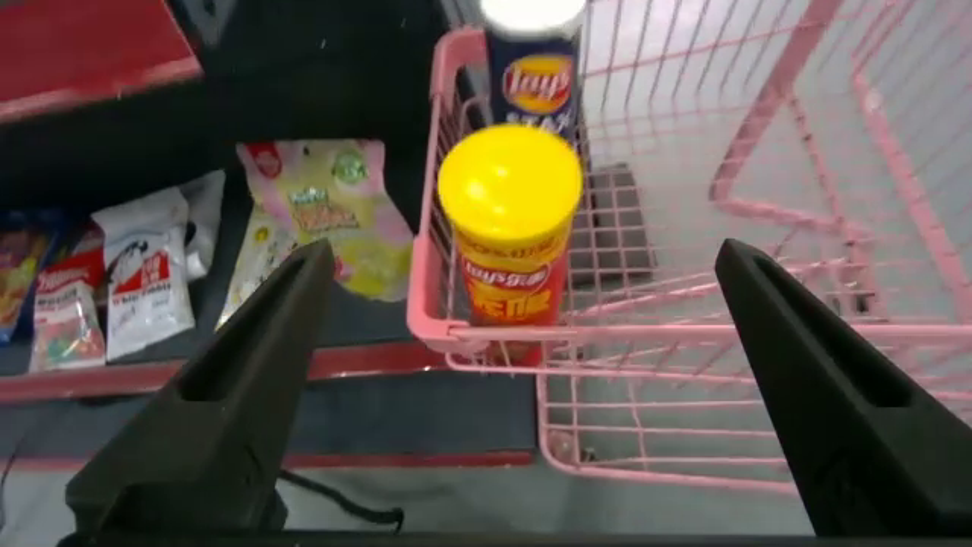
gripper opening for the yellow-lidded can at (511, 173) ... 0.056 metres
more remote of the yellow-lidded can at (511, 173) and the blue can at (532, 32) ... the blue can
